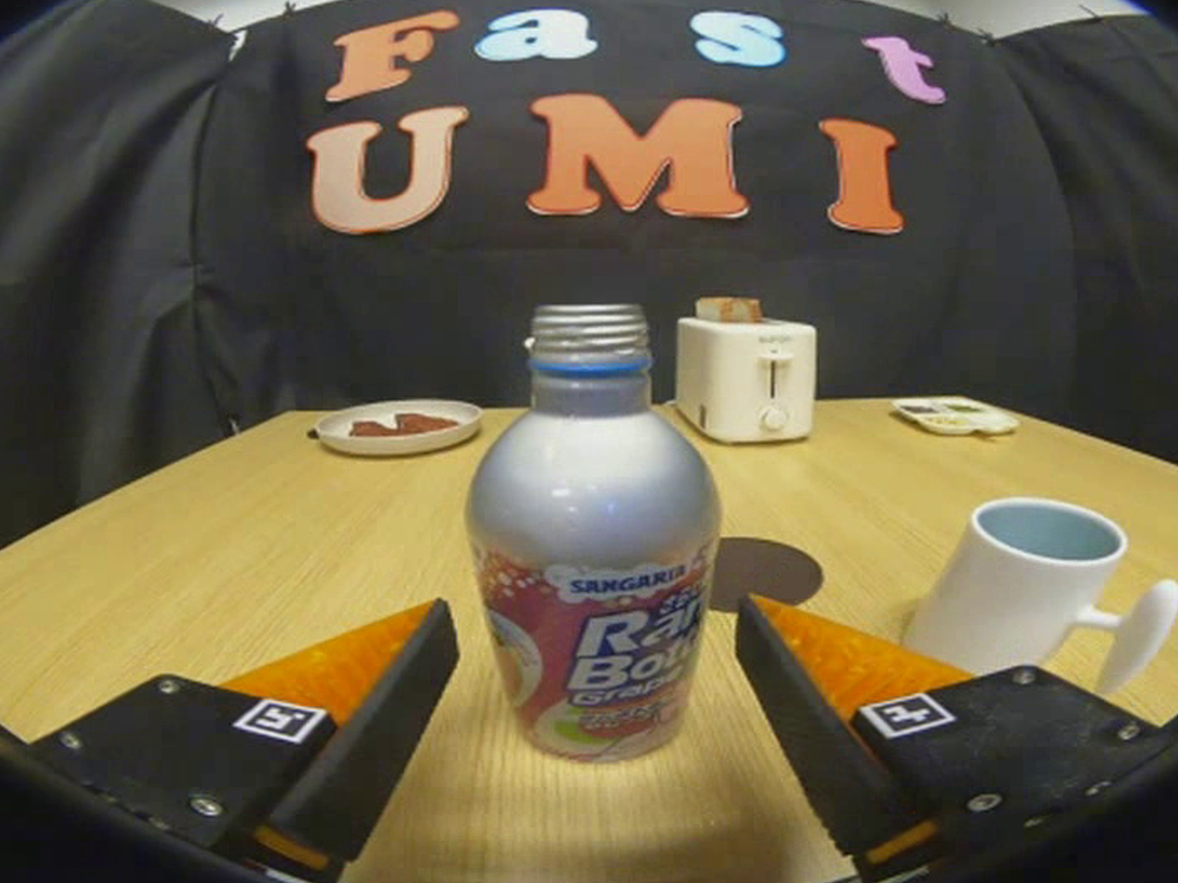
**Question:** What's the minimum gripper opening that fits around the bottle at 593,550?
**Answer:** about 0.064 m

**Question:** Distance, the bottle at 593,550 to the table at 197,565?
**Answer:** about 0.321 m

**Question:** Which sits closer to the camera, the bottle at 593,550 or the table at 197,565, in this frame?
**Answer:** the bottle

